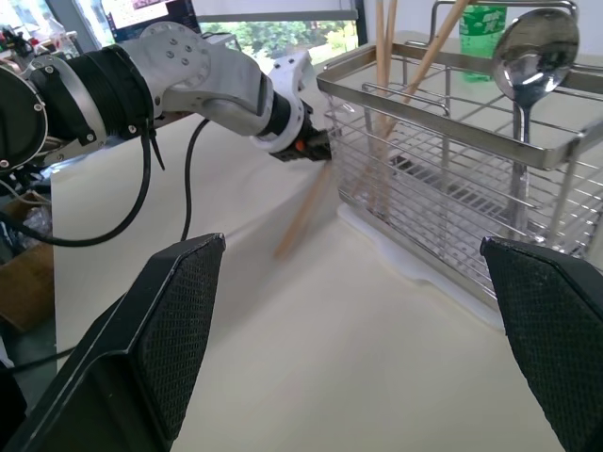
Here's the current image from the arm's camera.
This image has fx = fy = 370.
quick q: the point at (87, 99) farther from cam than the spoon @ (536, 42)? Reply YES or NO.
YES
